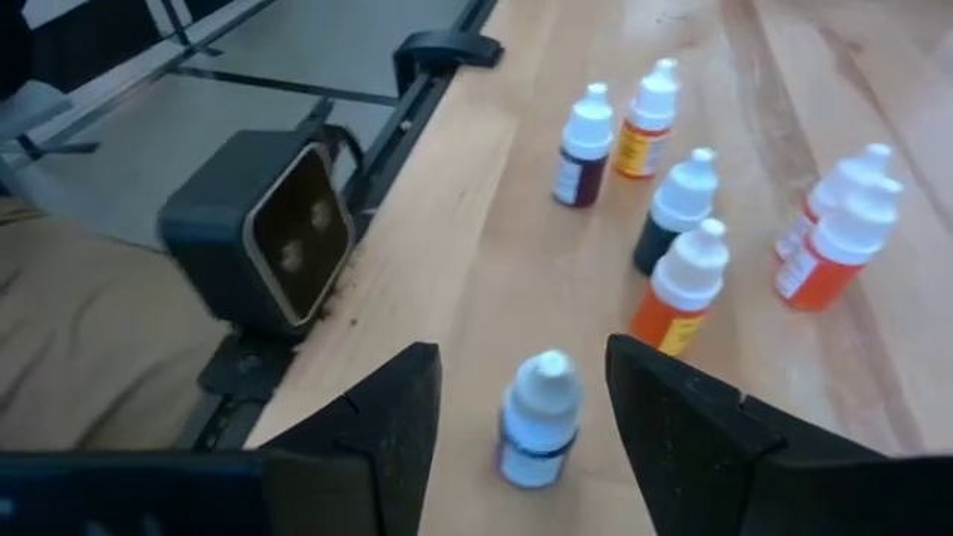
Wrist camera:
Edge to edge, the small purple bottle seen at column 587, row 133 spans 1.8 centimeters.
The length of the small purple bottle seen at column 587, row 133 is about 4.7 centimeters.
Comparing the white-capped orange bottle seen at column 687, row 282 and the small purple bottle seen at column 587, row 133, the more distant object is the small purple bottle.
